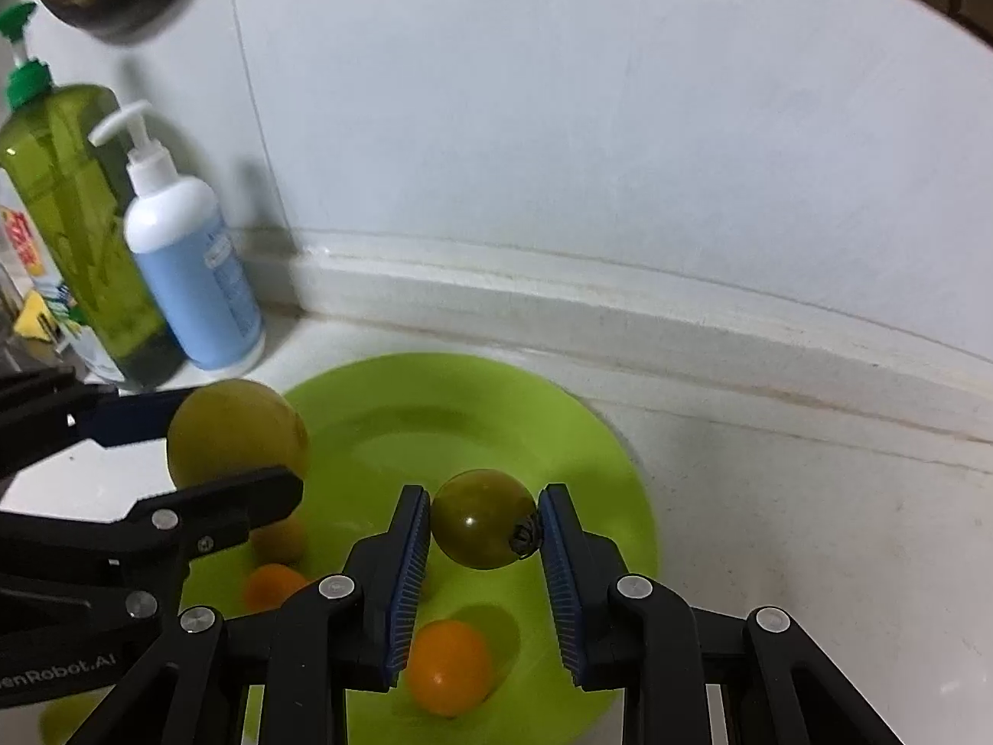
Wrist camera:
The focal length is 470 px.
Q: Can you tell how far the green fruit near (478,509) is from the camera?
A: 11.1 cm
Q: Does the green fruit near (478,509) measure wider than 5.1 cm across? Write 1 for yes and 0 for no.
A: 0
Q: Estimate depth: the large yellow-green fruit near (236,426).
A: 13.3 cm
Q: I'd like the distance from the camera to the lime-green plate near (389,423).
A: 24.8 cm
